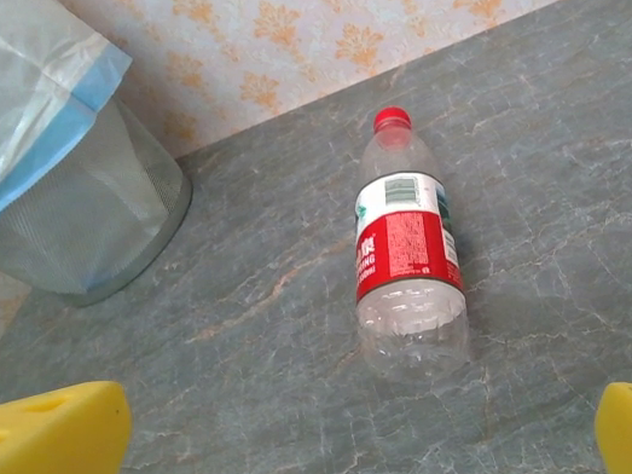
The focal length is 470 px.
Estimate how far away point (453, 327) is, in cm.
26.9
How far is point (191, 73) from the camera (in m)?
0.587
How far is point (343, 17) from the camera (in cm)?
51.2
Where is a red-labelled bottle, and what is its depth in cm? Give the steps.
Position in the image: (411, 306)
Opposite edges: (357, 250), (452, 237)
Apparent size = sqrt((452 - 357)^2 + (250 - 237)^2) = 96 px
Real size ≈ 5.9 cm
Depth = focal length * real size / apparent size = 470 * 5.9 / 96 = 28.9 cm
